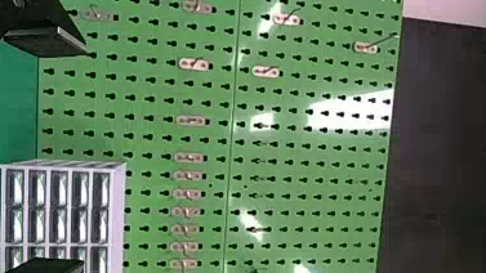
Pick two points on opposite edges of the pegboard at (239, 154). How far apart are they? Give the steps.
Actual size ≈ 97.8 cm
Edge pixels: (40, 154), (387, 154)
Apparent size = 387 − 40 = 347 px
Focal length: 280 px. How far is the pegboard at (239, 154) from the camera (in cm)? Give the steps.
Distance from the camera = focal length × actual size ÷ apparent size = 280 × 97.8 ÷ 347 = 78.9 cm
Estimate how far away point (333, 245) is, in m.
0.84
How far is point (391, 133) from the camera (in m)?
0.92
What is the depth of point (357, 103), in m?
0.82
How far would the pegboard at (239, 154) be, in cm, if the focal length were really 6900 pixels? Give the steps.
Distance from the camera = focal length × actual size ÷ apparent size = 6900 × 97.8 ÷ 347 = 1944.7 cm
